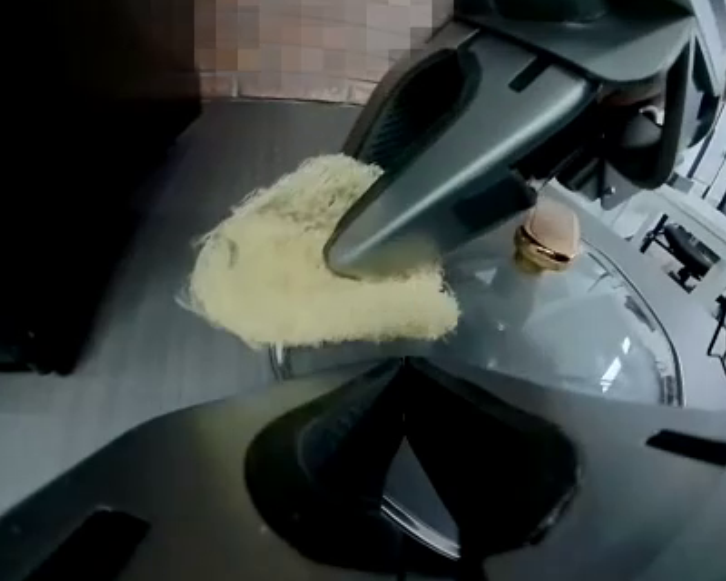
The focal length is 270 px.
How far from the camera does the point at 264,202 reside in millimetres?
106

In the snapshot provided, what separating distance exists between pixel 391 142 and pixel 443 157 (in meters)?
0.043

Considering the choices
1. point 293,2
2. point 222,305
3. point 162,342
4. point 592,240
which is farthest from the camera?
point 293,2

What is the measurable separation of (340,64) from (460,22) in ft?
1.765

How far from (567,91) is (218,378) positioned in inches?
7.18

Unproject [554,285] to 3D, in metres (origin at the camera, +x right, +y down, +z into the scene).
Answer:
(0.158, 0.003, 0.199)

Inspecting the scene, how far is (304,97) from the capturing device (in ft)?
1.651

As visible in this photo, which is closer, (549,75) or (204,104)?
(549,75)

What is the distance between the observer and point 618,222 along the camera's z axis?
0.908m

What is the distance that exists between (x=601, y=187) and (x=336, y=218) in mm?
132

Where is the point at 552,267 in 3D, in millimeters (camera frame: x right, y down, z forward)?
(95, -8, 119)

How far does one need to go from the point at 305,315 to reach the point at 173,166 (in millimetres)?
283

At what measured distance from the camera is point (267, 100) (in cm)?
49.1

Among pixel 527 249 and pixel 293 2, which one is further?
pixel 293 2

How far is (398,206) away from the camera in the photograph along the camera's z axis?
0.093 meters

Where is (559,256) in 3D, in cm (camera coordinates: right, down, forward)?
(9.7, -1.3, 11.5)

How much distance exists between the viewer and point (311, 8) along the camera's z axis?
1.186 ft

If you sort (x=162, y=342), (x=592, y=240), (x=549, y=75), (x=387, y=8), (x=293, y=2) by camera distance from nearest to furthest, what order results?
(x=549, y=75) → (x=162, y=342) → (x=592, y=240) → (x=293, y=2) → (x=387, y=8)

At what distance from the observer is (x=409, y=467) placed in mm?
111

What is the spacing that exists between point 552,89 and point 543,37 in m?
0.024

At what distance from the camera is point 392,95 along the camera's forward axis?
0.341 ft

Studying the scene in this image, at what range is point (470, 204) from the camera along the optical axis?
8.4 centimetres
